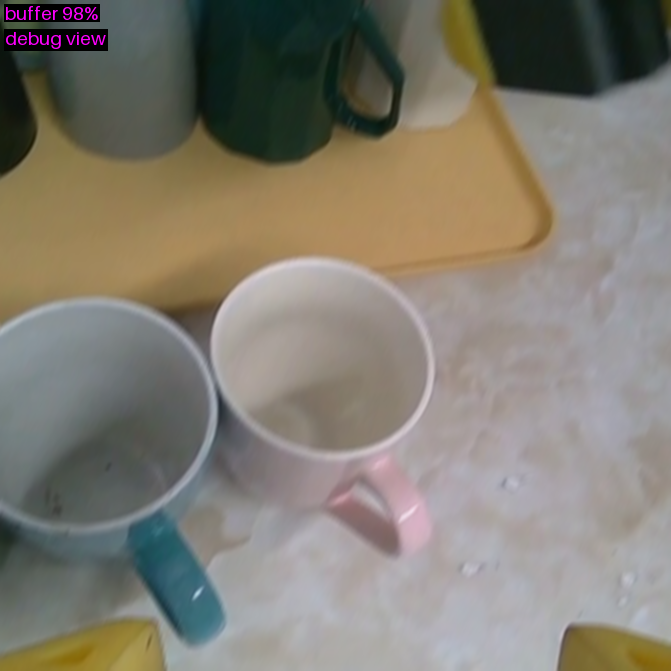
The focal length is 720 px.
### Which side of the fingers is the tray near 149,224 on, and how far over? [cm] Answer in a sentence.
The arm's lateral step to align the jaws with the tray near 149,224 is 11.4 centimeters to the left.

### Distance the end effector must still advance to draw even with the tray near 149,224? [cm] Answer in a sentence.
To be level with the tray near 149,224, the gripper must still advance 31.6 centimeters.

